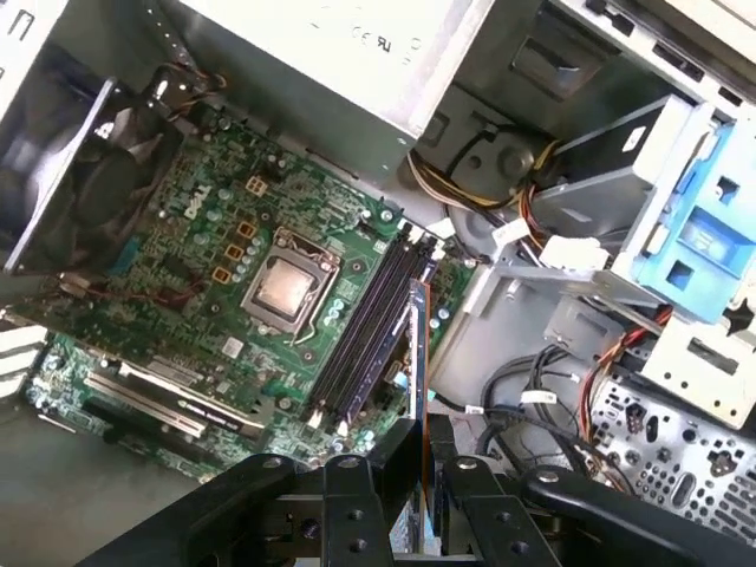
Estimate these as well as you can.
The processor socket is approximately two inches in width.
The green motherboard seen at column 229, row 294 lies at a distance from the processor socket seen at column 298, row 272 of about two inches.
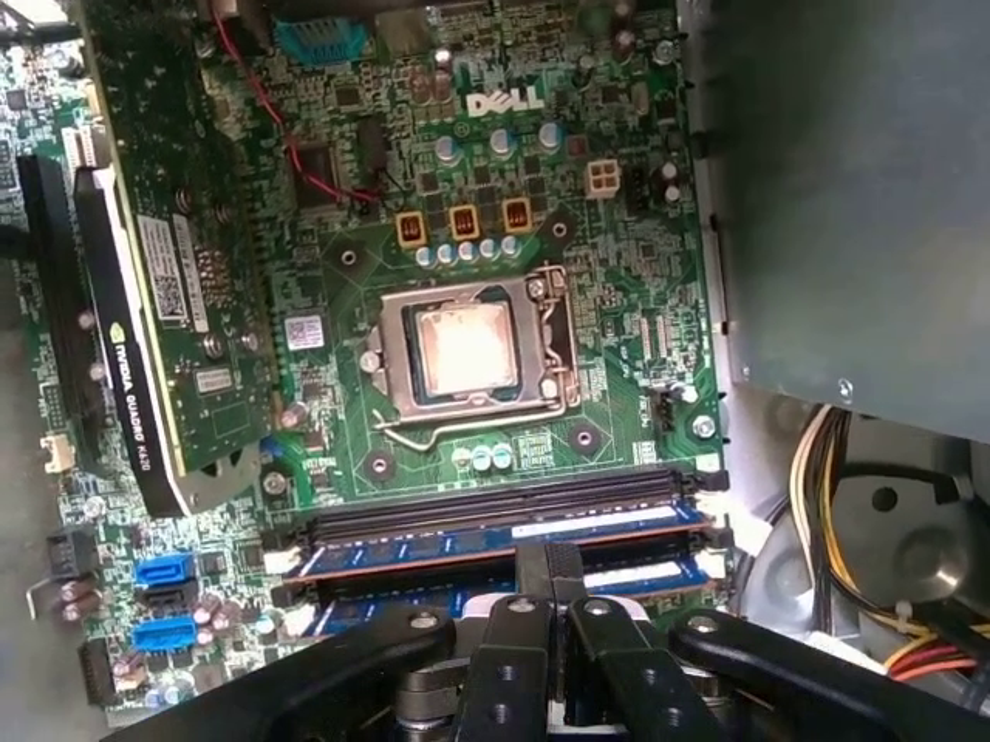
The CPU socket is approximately two inches in width.
